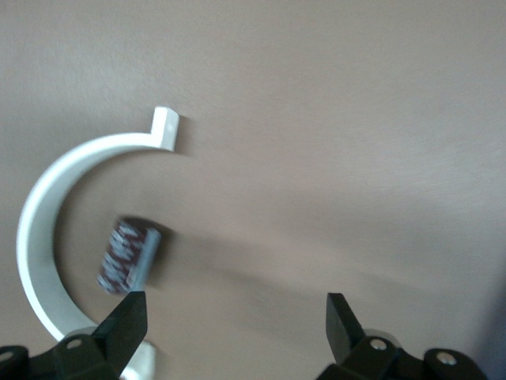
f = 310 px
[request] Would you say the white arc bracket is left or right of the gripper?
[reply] Left.
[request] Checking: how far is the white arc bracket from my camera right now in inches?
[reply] Approx. 8.4 inches.
